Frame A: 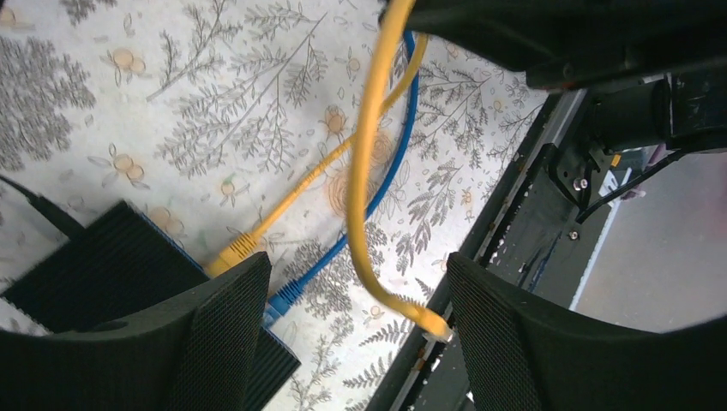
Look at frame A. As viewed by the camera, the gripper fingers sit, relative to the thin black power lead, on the right.
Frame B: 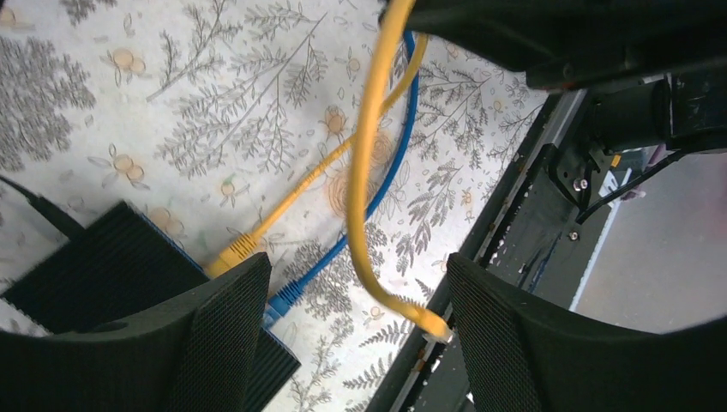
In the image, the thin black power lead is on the left.
